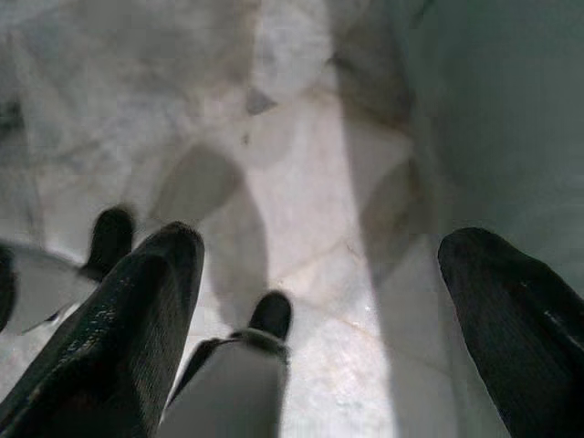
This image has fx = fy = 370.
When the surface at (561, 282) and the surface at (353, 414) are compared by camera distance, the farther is the surface at (353, 414).
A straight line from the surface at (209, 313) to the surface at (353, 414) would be 29.5 centimeters long.
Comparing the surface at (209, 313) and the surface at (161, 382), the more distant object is the surface at (209, 313).
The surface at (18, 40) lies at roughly 67.0 centimeters from the camera.
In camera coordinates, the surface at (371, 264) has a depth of 62.6 centimeters.
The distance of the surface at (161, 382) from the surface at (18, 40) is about 83.5 centimeters.
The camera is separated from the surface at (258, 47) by 65.2 centimeters.
